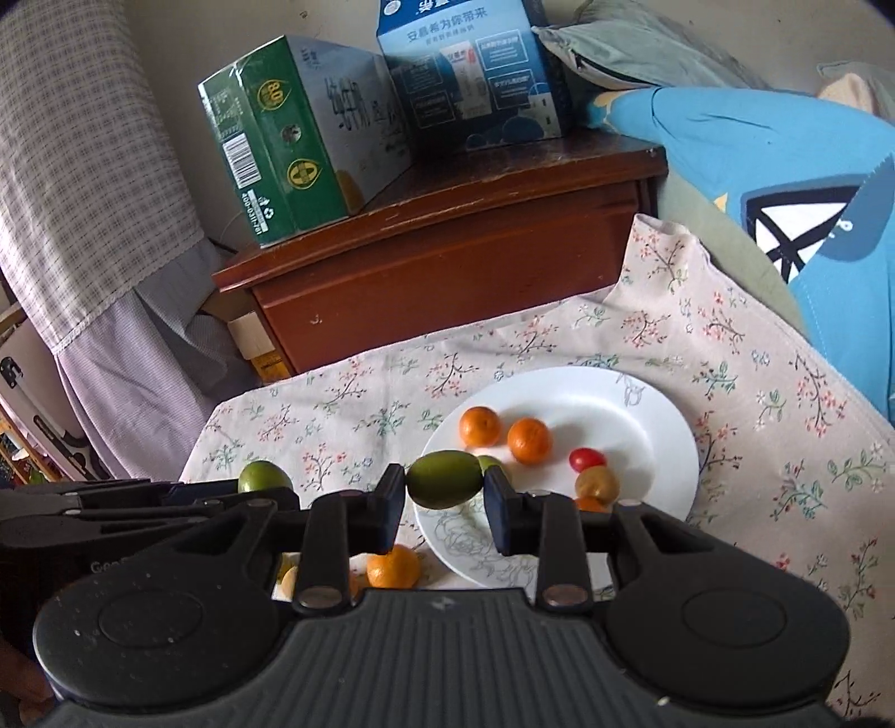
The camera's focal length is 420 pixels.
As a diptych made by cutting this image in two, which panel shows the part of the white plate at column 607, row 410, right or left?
Right
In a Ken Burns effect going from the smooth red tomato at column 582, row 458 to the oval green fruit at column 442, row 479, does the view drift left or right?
Left
